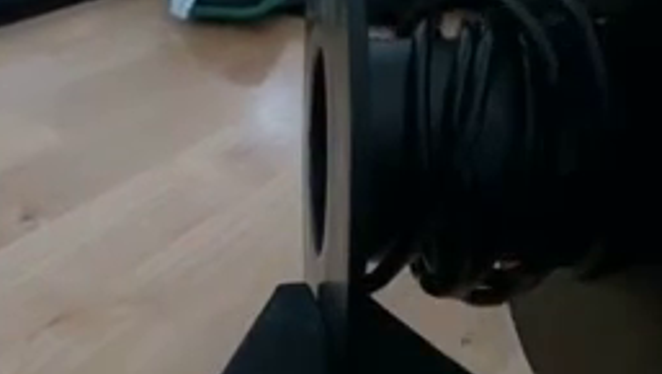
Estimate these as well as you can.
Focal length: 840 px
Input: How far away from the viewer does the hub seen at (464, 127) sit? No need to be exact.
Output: 10 centimeters.
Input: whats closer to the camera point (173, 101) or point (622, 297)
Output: Point (622, 297).
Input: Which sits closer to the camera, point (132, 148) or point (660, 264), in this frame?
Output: Point (660, 264).
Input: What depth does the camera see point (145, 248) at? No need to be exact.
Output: 32 centimeters.
